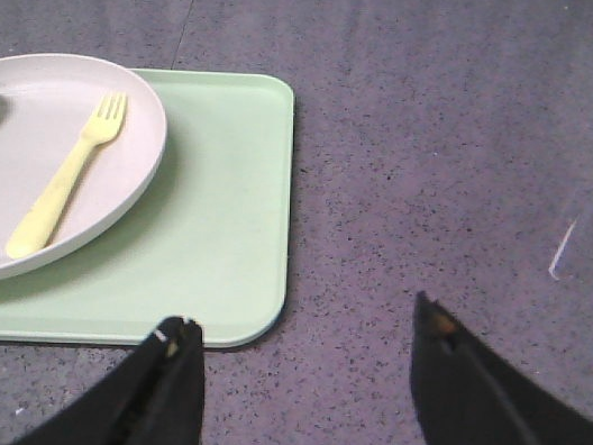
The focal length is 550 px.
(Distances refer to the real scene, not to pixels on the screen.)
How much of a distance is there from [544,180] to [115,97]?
339mm

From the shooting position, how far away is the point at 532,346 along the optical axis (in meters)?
0.315

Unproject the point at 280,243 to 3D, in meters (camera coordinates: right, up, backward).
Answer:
(-0.010, -0.013, -0.351)

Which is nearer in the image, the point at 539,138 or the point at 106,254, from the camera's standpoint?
the point at 106,254

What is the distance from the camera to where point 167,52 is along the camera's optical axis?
52.1 cm

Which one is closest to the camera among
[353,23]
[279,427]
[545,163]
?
[279,427]

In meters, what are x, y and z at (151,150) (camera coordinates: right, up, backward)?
(-0.107, 0.053, -0.403)

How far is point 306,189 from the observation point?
1.304 ft

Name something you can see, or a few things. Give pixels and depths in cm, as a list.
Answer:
- fork [63,179]: 38.8 cm

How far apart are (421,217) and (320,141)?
10.6 centimetres

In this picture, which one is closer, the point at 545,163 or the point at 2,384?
the point at 2,384

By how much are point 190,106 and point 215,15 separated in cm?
16.7

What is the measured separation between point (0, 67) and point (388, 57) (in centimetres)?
33.6

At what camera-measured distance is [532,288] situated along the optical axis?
1.126 feet

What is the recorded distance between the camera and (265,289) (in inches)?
13.10

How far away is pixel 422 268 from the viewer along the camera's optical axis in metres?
0.352

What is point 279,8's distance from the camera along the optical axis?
588mm

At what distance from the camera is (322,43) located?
21.32 inches
